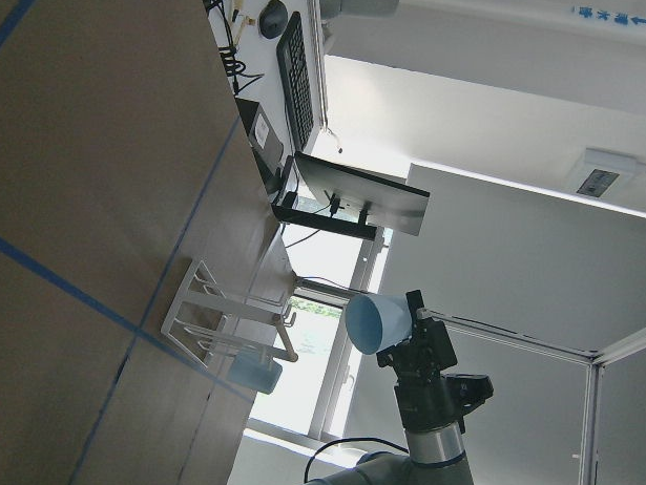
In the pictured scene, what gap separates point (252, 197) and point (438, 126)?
1852 mm

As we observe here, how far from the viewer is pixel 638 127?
218.0 cm

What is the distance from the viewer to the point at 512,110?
2.33 meters

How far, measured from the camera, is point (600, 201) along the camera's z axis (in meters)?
2.64

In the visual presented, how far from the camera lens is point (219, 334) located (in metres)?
0.81

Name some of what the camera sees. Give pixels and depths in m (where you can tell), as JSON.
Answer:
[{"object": "rack", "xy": [215, 318]}, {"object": "light blue IKEA cup", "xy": [379, 320], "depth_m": 0.669}]

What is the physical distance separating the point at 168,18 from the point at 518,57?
2089 mm

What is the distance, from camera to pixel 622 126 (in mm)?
2205

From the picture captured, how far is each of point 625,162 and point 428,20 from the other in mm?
1178

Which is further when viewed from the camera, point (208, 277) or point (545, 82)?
point (545, 82)

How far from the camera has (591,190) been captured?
2.57 meters

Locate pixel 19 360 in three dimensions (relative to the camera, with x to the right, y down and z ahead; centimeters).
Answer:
(-30.0, 11.7, 48.1)

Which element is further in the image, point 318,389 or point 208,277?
point 318,389

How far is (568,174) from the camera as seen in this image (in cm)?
262.6

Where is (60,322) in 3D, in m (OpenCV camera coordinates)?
(-0.284, 0.087, 0.528)

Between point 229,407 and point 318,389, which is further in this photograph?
point 318,389

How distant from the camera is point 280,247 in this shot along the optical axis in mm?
1294

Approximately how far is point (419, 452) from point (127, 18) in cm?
64.3
